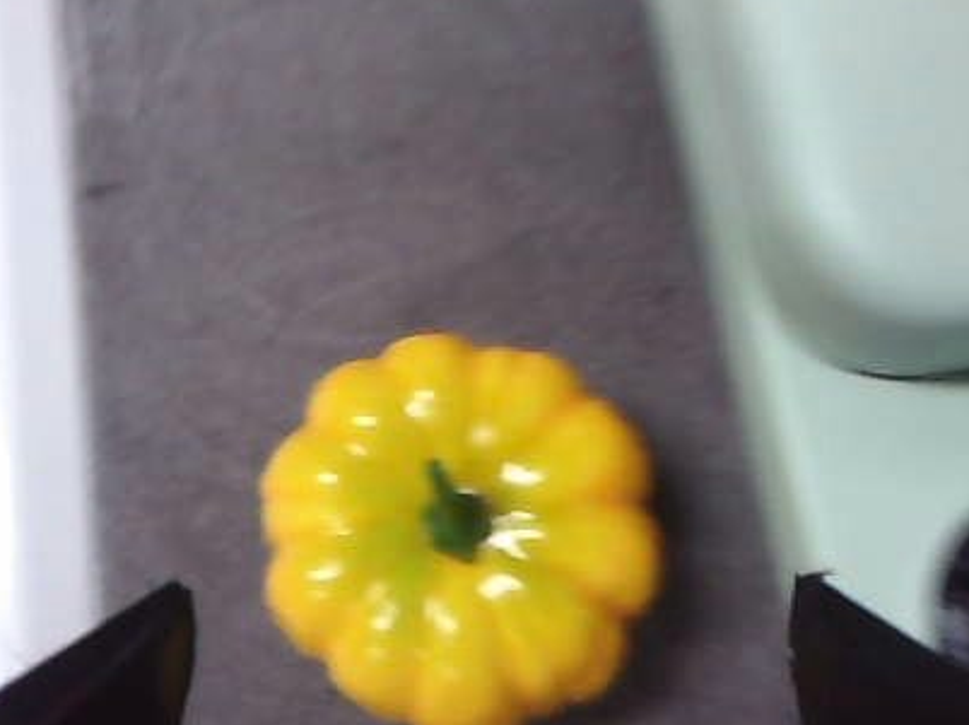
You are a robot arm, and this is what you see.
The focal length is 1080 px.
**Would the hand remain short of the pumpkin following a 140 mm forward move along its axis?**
No

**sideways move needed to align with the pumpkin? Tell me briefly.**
Probably 6 mm to the left.

